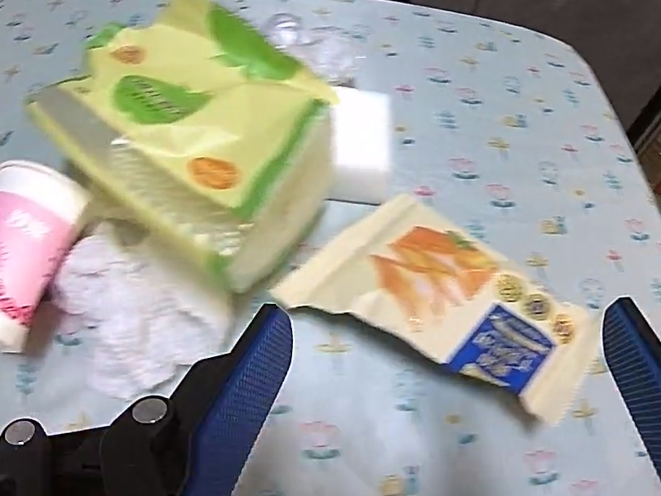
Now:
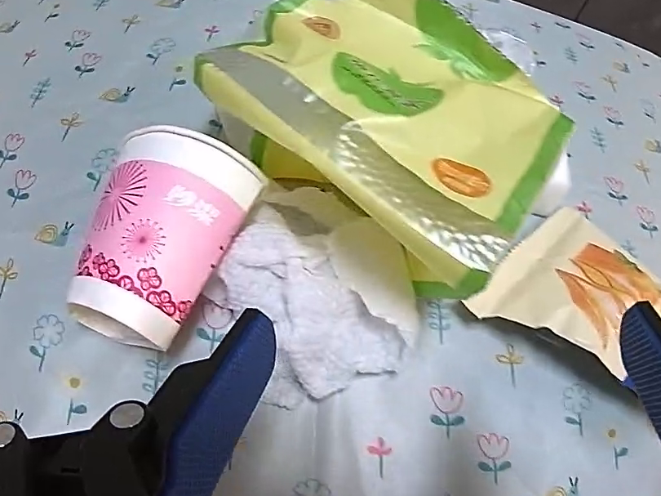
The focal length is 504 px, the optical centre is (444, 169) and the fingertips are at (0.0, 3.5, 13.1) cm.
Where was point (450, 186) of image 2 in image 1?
[202, 182]
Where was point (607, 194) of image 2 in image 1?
[452, 176]
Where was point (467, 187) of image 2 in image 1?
[218, 181]
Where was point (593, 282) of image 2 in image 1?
[410, 264]
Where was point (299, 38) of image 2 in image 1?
[98, 70]
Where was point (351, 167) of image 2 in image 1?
[121, 176]
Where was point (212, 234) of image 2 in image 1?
[43, 247]
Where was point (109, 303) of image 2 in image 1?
out of view
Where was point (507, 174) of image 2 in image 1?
[254, 163]
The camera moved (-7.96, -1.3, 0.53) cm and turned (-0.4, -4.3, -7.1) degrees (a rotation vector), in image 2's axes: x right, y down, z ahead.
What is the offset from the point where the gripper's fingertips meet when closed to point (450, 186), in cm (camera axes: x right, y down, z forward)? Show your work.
Same point in image 1: (202, 182)
Lens distortion: too large to triangulate
Depth by eye ≈ 17.3 cm
Right of the camera = (x - centre x) · depth / focal length = (450 - 444) · 17.3 / 504 = 0.2 cm
Down from the camera = (y - centre y) · depth / focal length = (186 - 169) · 17.3 / 504 = 0.6 cm
Offset = (right, down, depth) - fingertips = (0.2, 0.6, 17.3) - (0.0, 3.5, 13.1) = (0.2, -2.9, 4.2) cm
Between the fingers? no
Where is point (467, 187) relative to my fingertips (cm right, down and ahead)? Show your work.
Same point in image 1: (218, 181)
Lens distortion: too large to triangulate
Depth by eye ≈ 17.4 cm
Right of the camera = (x - centre x) · depth / focal length = (467 - 444) · 17.4 / 504 = 0.8 cm
Down from the camera = (y - centre y) · depth / focal length = (187 - 169) · 17.4 / 504 = 0.6 cm
Offset = (right, down, depth) - fingertips = (0.8, 0.6, 17.4) - (0.0, 3.5, 13.1) = (0.8, -2.9, 4.3) cm
Between the fingers? no
